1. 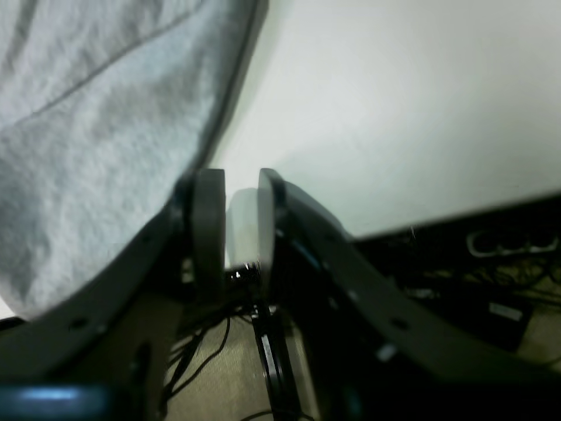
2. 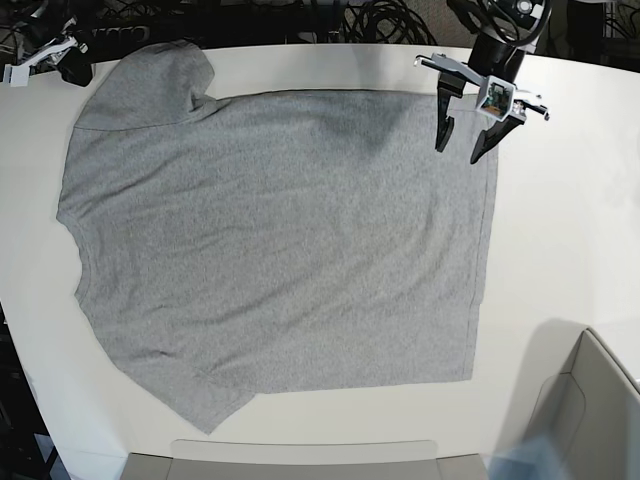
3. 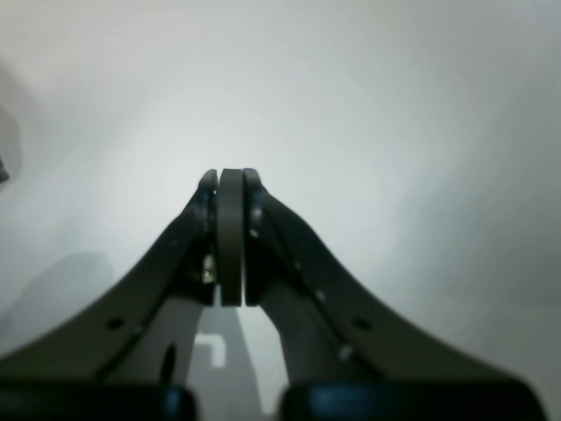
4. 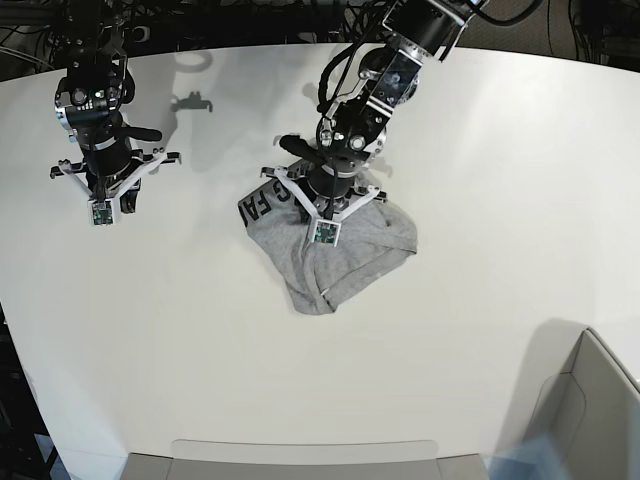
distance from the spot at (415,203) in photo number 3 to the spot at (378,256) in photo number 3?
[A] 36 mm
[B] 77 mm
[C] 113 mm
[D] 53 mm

[D] 53 mm

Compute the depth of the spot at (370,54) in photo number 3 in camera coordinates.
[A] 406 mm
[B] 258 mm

[B] 258 mm

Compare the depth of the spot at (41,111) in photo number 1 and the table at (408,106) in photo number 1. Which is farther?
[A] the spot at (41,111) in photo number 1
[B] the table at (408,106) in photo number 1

[A] the spot at (41,111) in photo number 1

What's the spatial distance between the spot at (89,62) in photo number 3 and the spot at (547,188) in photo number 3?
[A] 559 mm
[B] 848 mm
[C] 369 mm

[C] 369 mm

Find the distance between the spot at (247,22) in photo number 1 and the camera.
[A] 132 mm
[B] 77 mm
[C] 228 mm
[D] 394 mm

[A] 132 mm

